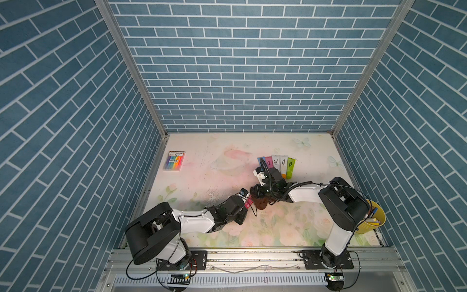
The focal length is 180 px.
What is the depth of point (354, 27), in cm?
78.6
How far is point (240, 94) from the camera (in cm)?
103.7
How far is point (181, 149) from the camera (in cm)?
113.4
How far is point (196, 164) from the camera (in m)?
1.066
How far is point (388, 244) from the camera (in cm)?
83.6
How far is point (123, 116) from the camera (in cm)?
84.7
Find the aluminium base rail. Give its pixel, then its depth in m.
(233, 270), 0.734 m
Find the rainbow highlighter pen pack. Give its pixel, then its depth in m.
(174, 160), 1.069 m
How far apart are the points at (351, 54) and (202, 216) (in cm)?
99.8
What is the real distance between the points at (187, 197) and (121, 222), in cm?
31.0
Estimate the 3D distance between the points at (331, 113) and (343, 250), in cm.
80.7
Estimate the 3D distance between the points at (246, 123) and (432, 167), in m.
0.900
